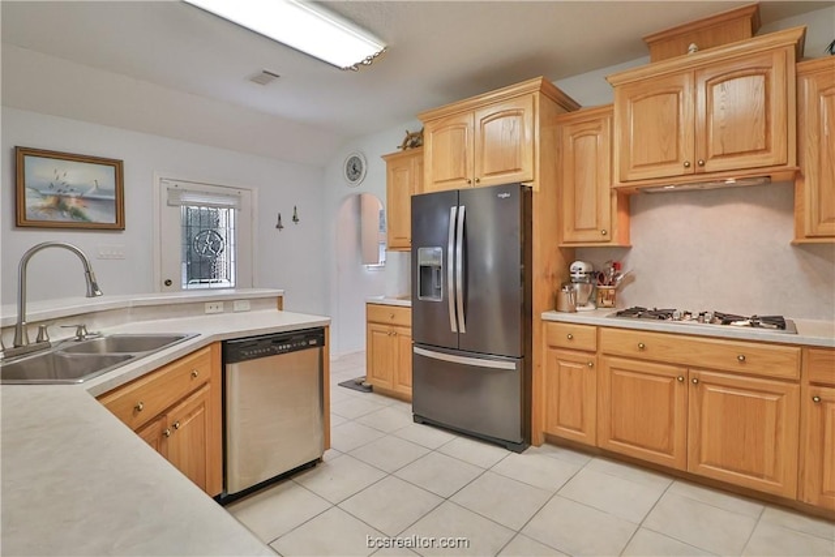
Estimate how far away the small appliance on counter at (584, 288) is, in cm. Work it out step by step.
Opposite edges: (580, 260), (587, 309)
Actual size ≈ 34.8 cm
Size in the image = √((587 - 580)² + (309 - 260)²) = 49 px
Focal length ≈ 430 px
Distance from the camera = focal length · actual size / size in the image = 430 · 34.8 / 49 = 305.4 cm
